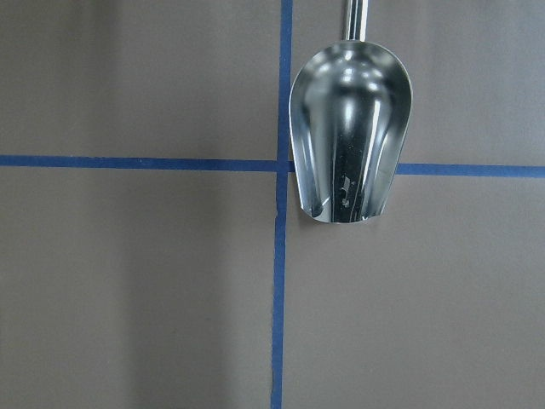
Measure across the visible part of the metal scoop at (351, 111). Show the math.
True size ~ 9.6 cm
Endpoints: (289, 111), (410, 111)
Size in pixels = 410 - 289 = 121 px
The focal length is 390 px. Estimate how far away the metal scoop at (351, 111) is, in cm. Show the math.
Distance from the camera = focal length * true size / size in pixels = 390 * 9.6 / 121 = 30.9 cm
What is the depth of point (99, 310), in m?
0.353
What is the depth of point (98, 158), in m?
0.351
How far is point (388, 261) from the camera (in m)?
0.351
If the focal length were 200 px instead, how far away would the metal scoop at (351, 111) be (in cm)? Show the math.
Distance from the camera = focal length * true size / size in pixels = 200 * 9.6 / 121 = 15.9 cm
